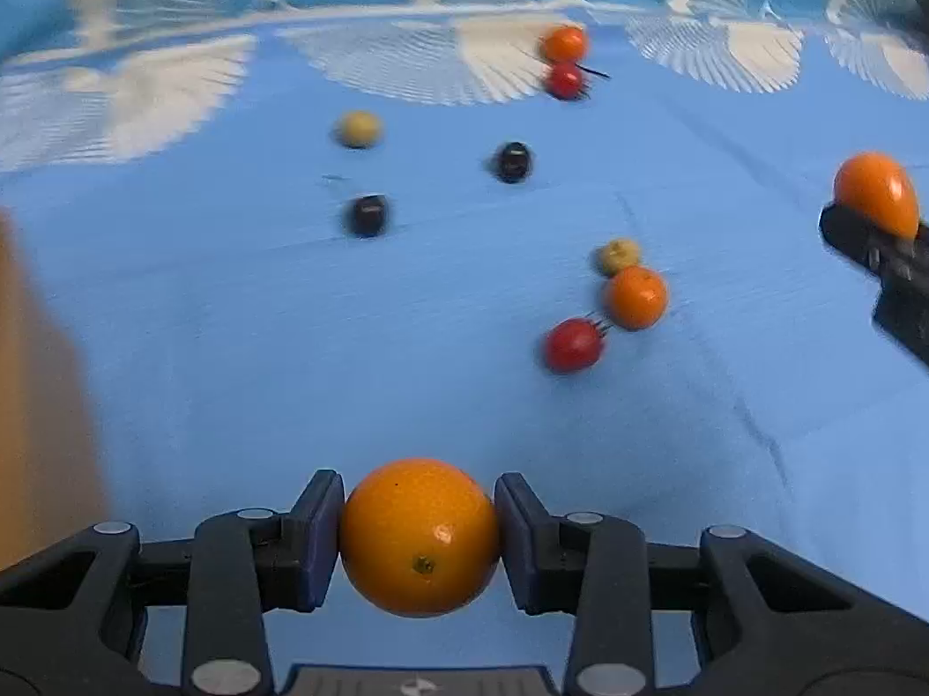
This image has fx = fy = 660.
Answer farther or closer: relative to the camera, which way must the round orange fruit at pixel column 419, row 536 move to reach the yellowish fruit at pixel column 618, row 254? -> farther
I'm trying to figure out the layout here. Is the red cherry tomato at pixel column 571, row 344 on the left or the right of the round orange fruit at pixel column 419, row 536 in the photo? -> right
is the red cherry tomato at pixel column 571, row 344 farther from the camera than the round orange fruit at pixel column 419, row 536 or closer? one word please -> farther
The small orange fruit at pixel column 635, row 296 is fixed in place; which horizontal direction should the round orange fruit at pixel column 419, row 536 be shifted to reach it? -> right
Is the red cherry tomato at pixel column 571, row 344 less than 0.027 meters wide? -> No.
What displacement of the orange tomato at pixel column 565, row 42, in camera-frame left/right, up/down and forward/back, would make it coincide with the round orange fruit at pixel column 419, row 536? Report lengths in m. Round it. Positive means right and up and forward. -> -0.13, -0.29, -0.41
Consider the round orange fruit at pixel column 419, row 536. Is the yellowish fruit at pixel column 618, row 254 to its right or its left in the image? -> right
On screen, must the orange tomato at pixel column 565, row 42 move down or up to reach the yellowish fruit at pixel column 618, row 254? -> down
